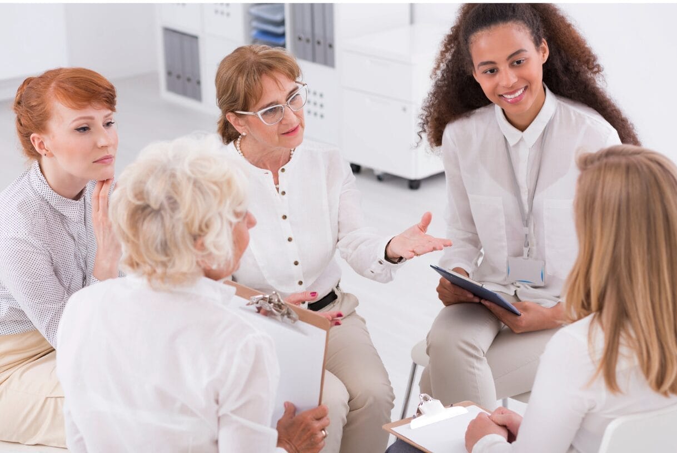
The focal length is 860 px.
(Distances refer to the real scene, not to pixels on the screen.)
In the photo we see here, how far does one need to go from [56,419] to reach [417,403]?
4.15 ft

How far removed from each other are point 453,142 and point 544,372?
1.15 metres

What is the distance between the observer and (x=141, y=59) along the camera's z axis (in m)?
6.98

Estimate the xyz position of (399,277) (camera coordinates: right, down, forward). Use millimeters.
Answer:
(269, 225, 3781)

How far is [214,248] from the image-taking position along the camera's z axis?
1360 mm

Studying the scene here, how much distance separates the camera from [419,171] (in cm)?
461

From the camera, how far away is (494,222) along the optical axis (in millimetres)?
2367

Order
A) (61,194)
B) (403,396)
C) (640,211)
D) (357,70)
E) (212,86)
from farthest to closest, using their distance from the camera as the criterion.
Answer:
(212,86)
(357,70)
(403,396)
(61,194)
(640,211)

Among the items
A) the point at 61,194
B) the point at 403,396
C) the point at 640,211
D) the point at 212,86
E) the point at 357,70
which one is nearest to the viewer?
the point at 640,211

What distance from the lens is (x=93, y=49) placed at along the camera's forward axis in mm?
6680

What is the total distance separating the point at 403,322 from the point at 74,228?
162 centimetres

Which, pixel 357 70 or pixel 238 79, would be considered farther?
pixel 357 70

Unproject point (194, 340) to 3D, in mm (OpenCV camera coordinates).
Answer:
(-233, 184, 1382)

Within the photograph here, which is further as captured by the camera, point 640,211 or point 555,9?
point 555,9

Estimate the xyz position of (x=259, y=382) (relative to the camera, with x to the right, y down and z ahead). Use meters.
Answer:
(-0.13, 0.25, 1.39)

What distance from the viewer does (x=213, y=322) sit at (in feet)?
4.56

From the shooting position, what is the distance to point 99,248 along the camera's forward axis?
2.06 metres

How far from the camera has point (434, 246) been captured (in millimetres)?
2025

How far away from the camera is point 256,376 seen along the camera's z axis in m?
1.38

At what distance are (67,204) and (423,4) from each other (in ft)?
10.9

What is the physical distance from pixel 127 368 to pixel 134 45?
5.89 m

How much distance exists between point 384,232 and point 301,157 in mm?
1835

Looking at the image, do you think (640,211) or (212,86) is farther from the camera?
(212,86)
